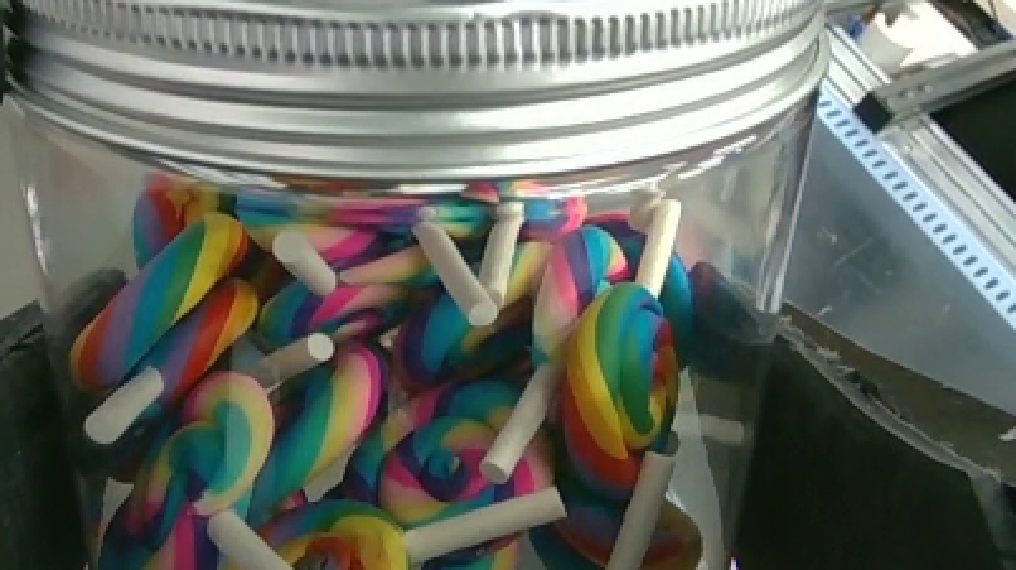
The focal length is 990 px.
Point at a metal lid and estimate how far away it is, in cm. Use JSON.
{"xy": [374, 13], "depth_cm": 6.5}
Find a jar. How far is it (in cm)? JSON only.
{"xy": [414, 150], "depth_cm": 6.9}
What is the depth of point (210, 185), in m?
0.074
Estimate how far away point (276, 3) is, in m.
0.066
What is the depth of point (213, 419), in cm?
8.4
